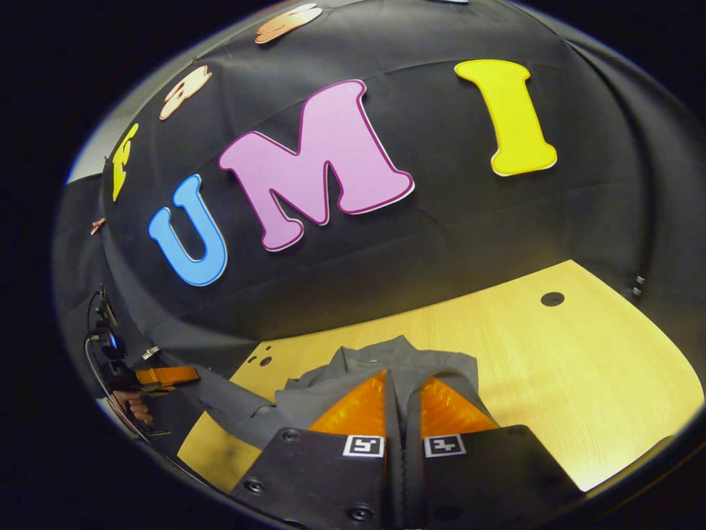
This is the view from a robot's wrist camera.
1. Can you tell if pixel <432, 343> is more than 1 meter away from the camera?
no
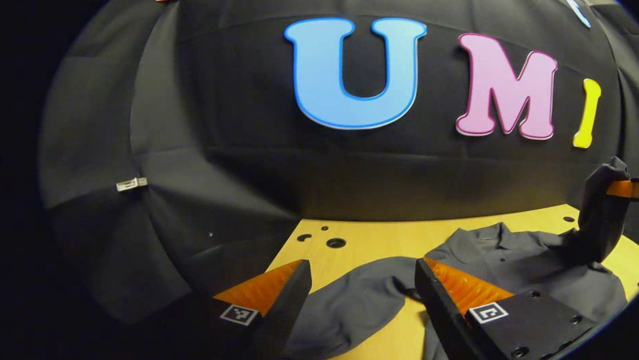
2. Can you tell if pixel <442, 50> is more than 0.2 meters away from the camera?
yes
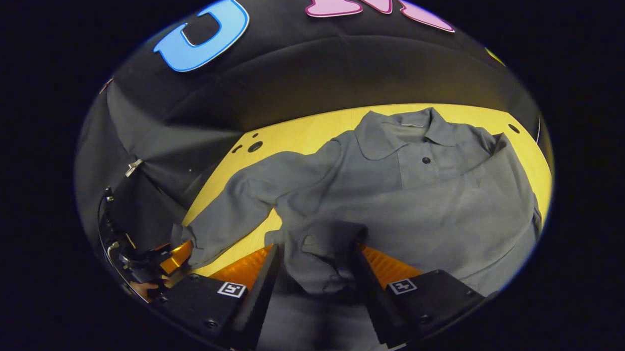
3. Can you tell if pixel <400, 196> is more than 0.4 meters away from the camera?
no
